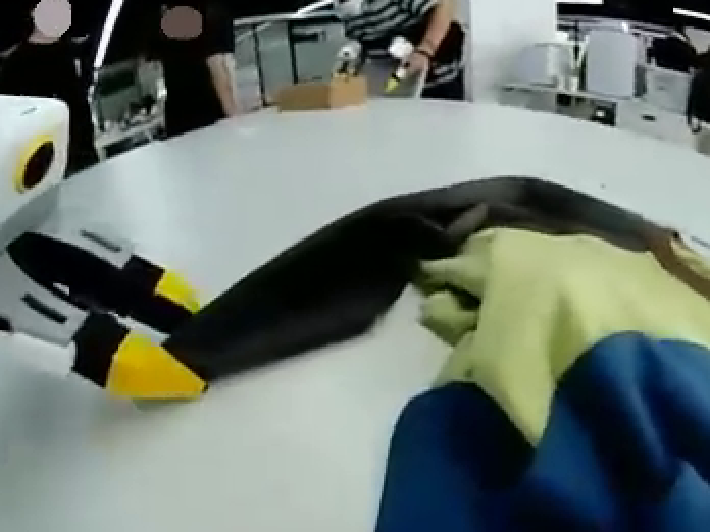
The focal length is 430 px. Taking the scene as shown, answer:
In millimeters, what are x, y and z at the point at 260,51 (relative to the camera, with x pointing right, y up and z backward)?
(-1333, 3036, -5409)

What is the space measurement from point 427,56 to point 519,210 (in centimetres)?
129.0

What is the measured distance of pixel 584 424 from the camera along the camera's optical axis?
113 mm

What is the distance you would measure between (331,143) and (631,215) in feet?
1.70

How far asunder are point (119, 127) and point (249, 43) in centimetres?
201.2

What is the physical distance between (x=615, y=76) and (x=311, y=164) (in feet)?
7.00

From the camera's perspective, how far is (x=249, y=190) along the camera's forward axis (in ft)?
1.70

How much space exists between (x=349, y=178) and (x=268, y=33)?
5.96 m

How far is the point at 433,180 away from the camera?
46.0 cm

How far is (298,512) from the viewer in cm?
12.5

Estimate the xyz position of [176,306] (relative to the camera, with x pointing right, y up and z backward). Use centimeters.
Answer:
(-9.5, -1.8, -21.6)

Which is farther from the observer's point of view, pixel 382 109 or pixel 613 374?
pixel 382 109

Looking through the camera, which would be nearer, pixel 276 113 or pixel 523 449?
pixel 523 449

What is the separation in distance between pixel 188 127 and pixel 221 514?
194.7 cm

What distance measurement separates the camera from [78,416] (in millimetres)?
190

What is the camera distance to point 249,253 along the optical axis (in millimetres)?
337

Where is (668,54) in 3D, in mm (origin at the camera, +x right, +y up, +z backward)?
(1456, 1180, -1552)

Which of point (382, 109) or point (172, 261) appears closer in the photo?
point (172, 261)

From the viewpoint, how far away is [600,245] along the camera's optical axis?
28.1 cm

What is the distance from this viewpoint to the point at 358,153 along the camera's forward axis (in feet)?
2.05

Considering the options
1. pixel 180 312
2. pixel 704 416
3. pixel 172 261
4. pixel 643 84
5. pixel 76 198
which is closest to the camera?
pixel 704 416

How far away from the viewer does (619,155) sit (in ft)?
1.89

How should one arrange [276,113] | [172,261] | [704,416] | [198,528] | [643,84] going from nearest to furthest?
1. [704,416]
2. [198,528]
3. [172,261]
4. [276,113]
5. [643,84]
